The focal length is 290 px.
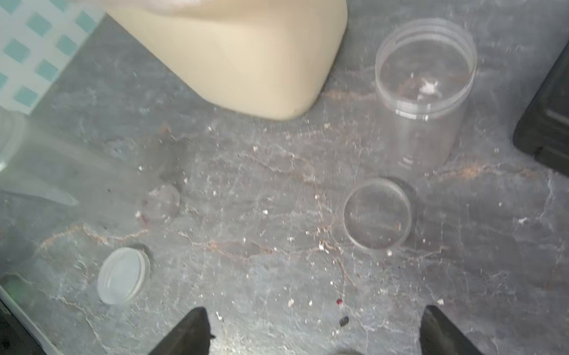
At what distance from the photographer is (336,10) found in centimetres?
29.6

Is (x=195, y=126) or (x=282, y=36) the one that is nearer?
(x=282, y=36)

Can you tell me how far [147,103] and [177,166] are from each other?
13.0cm

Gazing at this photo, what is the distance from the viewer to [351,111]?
315mm

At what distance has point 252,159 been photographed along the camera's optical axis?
0.343 meters

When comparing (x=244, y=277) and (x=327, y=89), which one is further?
(x=327, y=89)

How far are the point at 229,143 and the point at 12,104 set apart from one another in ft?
1.653

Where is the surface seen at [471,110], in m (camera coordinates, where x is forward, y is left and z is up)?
(0.265, -0.189, 0.063)

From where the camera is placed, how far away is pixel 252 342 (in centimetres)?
27.3

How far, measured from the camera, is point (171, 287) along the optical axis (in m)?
0.324

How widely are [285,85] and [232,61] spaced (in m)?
0.056

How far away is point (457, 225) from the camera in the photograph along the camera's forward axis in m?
0.238

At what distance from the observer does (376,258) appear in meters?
0.255

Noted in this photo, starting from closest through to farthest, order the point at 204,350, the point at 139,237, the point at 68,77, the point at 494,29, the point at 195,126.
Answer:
the point at 204,350 → the point at 494,29 → the point at 139,237 → the point at 195,126 → the point at 68,77

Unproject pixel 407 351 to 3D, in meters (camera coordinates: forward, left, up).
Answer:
(0.224, -0.100, -0.131)

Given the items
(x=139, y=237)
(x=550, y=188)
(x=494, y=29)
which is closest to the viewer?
(x=550, y=188)

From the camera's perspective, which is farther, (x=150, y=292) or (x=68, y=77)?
(x=68, y=77)

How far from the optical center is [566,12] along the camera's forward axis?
0.854 feet

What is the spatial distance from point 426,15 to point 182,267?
0.392m

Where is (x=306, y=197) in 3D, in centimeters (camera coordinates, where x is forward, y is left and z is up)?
(30.0, -2.5, -1.9)

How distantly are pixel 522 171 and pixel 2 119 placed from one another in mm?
410

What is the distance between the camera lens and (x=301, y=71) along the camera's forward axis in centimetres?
27.7

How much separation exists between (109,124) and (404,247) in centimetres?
44.5
